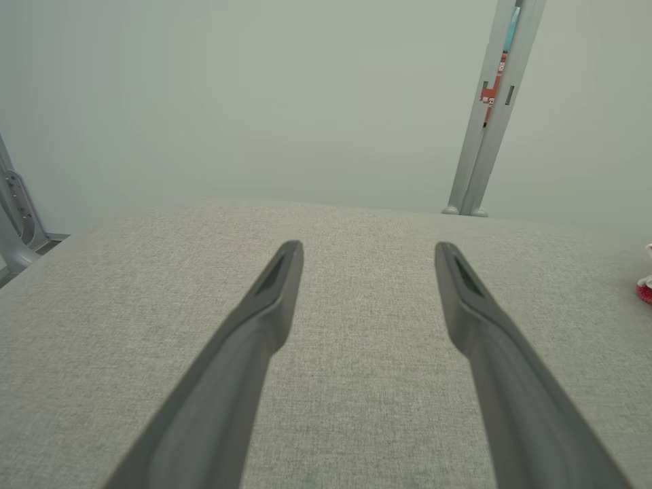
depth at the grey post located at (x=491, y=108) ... 0.60 metres
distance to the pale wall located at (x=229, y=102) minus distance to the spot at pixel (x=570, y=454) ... 0.60 metres
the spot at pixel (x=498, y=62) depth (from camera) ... 0.56 metres
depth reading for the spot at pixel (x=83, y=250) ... 0.34 metres
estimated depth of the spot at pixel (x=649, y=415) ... 0.18 metres
